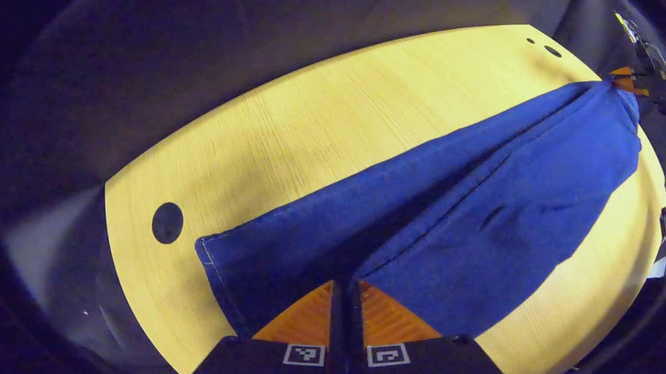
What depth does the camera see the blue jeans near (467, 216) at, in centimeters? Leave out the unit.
18.2
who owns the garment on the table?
can't tell from the photo
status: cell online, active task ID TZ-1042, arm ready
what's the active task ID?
TZ-1042
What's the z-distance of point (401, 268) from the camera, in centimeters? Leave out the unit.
16.9
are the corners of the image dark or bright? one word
Dark
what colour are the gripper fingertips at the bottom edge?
orange
